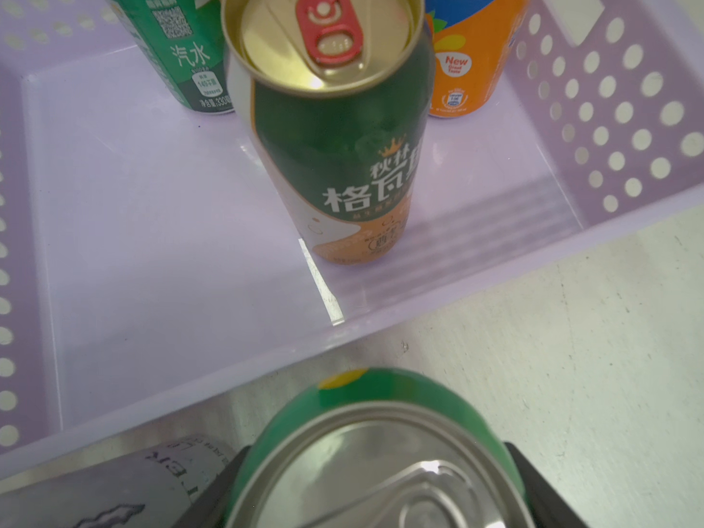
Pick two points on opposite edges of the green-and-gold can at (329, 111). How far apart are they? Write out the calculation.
True size ≈ 5.7 cm
Opposite edges: (237, 111), (428, 111)
Apparent size = 428 - 237 = 191 px
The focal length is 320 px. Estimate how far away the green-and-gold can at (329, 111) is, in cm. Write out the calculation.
Depth = focal length · true size / apparent size = 320 · 5.7 / 191 = 9.5 cm
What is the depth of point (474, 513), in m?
0.062
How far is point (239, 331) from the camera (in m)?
0.182
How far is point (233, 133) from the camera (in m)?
0.215
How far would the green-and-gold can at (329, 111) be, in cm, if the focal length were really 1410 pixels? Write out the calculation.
Depth = focal length · true size / apparent size = 1410 · 5.7 / 191 = 42.1 cm
